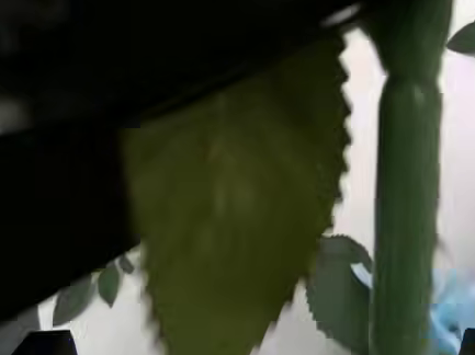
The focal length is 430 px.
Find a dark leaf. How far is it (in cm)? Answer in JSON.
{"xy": [71, 301], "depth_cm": 53.5}
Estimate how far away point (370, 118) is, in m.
0.49
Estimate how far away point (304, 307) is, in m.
0.39
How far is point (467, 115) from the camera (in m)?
0.43
